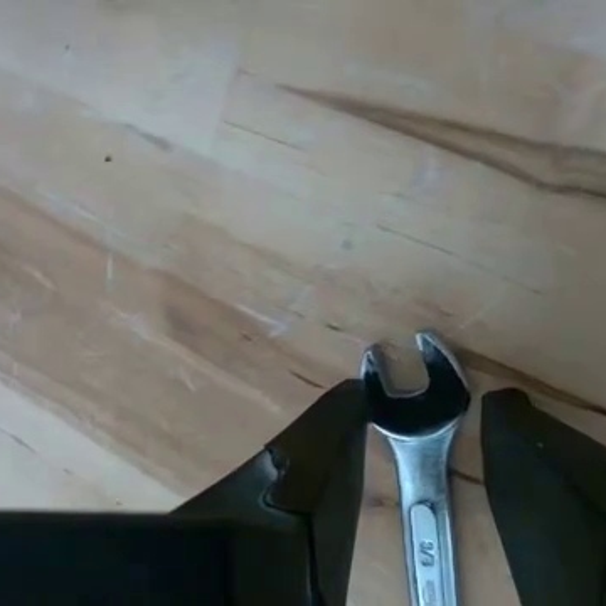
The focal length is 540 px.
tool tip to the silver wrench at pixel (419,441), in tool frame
You'd move 2 millimeters to the left, 4 millimeters down and 9 millimeters back.

